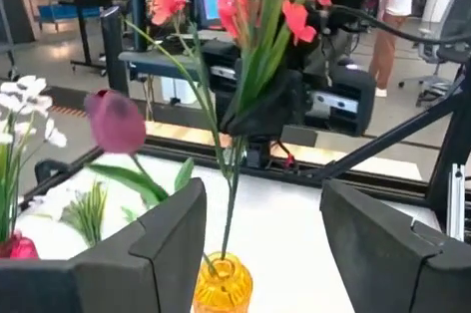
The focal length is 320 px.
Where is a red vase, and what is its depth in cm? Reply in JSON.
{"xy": [17, 248], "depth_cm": 34.2}
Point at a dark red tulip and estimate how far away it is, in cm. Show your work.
Location: (117, 122)
Opposite edges: (108, 90), (125, 153)
Apparent span = √((125 − 108)² + (153 − 90)²) = 65 px
True span ≈ 4.3 cm
Depth = focal length × true span ÷ apparent span = 320 × 4.3 ÷ 65 = 21.2 cm
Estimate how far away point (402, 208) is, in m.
0.614
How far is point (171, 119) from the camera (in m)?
2.855
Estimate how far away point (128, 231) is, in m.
0.069
